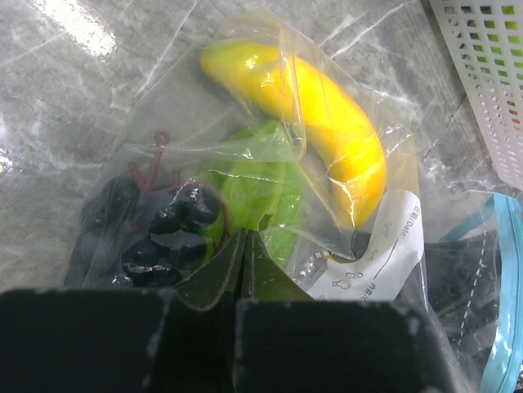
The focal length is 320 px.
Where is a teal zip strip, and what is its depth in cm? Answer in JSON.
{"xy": [502, 370], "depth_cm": 17.2}
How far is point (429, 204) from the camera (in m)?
0.31
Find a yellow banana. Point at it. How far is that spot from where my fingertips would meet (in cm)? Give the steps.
Where the fingertips would meet: at (247, 236), depth ≈ 14.9 cm
Yellow banana: at (249, 69), depth ≈ 16.5 cm
Ahead = object depth - fingertip depth = 16.5 - 14.9 = 1.6 cm
Right of the fingertips ≈ 0.0 cm
Down from the fingertips ≈ -8.5 cm
Straight-line distance = √(ahead² + right² + down²) = √(1.6² + 0.0² + (-8.5)²) = 8.6 cm
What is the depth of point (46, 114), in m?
0.14
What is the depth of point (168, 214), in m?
0.15
